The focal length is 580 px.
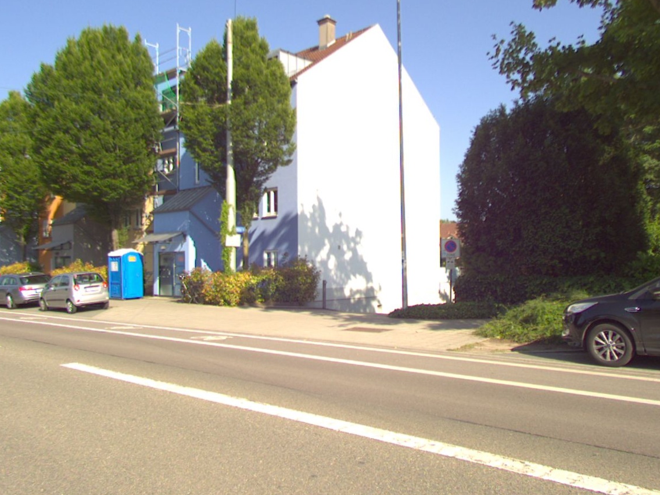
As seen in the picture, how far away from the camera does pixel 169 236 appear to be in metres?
26.0

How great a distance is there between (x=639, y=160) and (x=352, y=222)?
13389 mm

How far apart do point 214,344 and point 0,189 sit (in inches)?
1167

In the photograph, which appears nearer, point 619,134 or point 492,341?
point 492,341

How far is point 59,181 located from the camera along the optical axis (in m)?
27.7

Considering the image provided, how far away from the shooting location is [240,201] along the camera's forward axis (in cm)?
2321

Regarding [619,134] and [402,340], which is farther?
[619,134]

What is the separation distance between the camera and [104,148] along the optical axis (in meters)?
27.1

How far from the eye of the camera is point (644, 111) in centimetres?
1319

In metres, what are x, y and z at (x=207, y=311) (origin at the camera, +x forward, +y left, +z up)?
(20.99, 4.43, -2.25)

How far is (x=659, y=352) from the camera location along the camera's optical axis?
852cm

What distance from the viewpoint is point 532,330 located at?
38.7 ft

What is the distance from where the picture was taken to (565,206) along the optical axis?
15394mm

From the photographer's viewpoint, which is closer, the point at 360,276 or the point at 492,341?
the point at 492,341

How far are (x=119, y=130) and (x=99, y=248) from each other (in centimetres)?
927

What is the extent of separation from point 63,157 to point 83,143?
115cm

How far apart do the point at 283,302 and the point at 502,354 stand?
14122 mm

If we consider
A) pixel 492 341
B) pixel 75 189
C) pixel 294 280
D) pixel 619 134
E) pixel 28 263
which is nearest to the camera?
pixel 492 341

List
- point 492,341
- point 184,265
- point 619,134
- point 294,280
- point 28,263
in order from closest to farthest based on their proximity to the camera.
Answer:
point 492,341 < point 619,134 < point 294,280 < point 184,265 < point 28,263

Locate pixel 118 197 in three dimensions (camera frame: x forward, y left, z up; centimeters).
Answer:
(2878, 1050, 243)

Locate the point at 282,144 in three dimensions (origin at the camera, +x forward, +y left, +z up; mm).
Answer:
(22336, 1825, 3858)

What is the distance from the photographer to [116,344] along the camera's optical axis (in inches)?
451

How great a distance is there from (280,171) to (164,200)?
30.2ft
